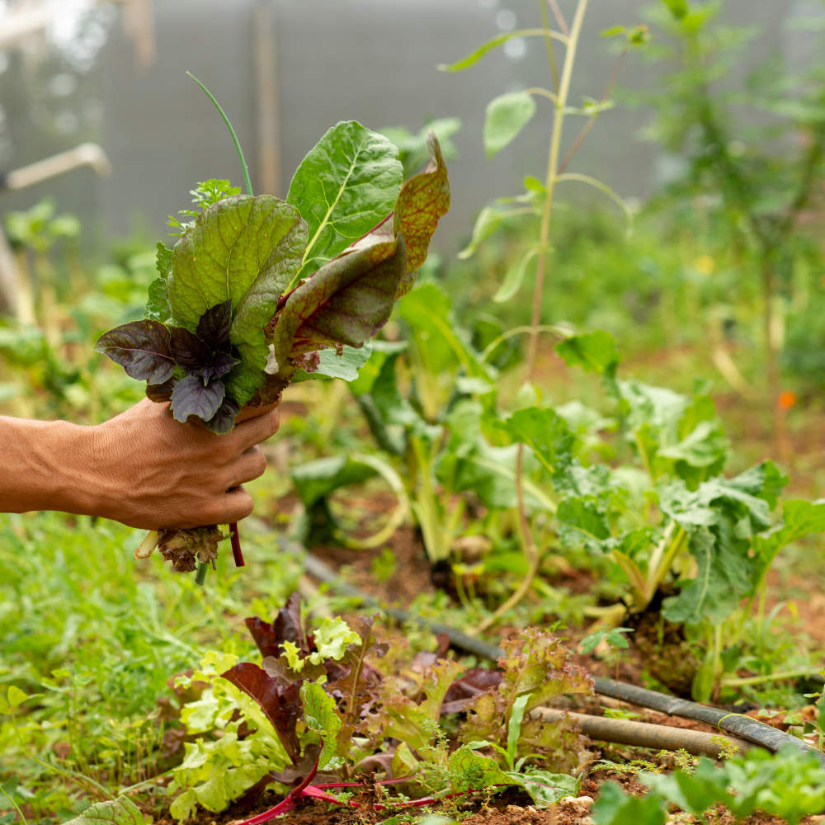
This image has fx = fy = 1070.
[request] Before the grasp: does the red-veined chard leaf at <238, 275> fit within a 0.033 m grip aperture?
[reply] No
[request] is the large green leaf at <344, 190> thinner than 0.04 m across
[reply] No
